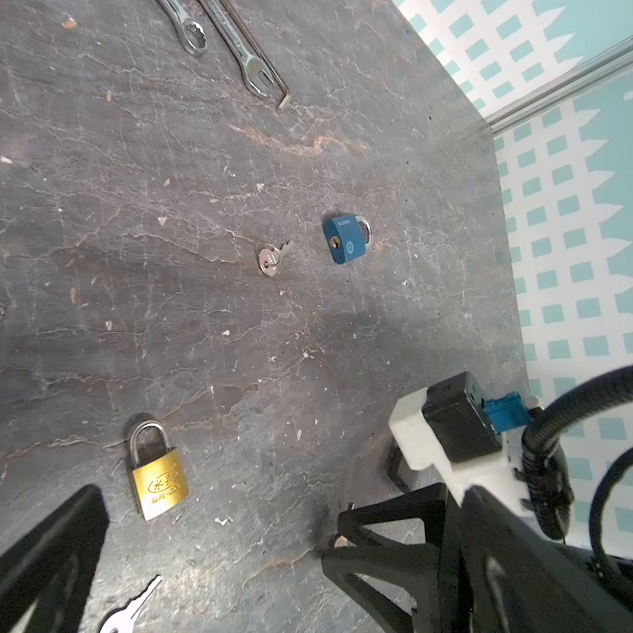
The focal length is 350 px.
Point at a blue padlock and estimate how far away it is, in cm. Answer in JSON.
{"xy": [348, 231], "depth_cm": 31.4}
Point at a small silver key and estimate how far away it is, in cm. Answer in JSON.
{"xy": [271, 253], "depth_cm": 26.7}
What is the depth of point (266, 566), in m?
0.220
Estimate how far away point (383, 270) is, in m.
0.367
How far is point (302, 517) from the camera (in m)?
0.244
